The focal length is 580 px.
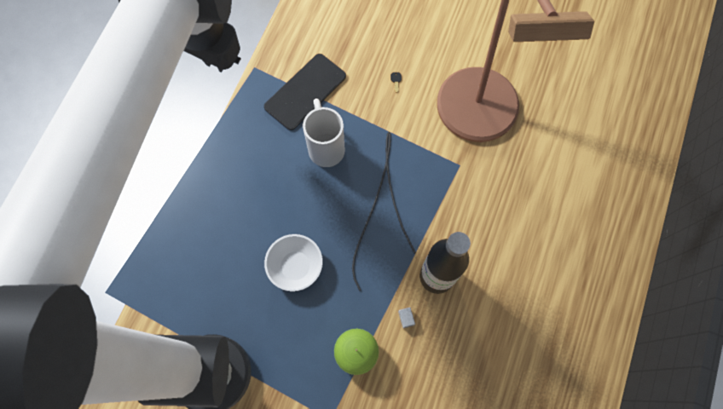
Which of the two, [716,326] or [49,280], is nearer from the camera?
[49,280]

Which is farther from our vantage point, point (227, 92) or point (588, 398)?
point (227, 92)

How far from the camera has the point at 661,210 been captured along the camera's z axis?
1.022 metres

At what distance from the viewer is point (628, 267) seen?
0.991 meters

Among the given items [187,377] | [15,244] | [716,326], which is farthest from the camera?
[716,326]

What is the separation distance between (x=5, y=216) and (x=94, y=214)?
55mm

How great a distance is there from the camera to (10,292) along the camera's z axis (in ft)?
1.155

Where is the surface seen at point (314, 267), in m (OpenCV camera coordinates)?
(-0.079, 0.107, 0.979)

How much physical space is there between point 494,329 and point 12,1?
2129mm

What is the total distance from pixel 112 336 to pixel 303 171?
59.1cm

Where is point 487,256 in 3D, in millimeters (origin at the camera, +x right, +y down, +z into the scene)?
(215, 88, 997)

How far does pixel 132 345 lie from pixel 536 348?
0.660m

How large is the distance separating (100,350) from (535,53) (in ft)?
3.106

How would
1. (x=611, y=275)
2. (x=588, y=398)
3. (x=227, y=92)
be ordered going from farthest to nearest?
(x=227, y=92) > (x=611, y=275) > (x=588, y=398)

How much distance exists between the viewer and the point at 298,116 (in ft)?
3.504

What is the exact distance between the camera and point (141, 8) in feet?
1.738

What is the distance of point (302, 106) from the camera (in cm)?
107.4

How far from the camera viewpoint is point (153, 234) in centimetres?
100.8

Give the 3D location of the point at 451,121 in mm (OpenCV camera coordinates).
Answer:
(163, -150, 1055)

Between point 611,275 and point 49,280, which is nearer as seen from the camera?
point 49,280

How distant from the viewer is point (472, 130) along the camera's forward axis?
3.442 feet

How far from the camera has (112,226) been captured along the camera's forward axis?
6.145 feet

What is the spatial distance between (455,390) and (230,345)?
0.364m
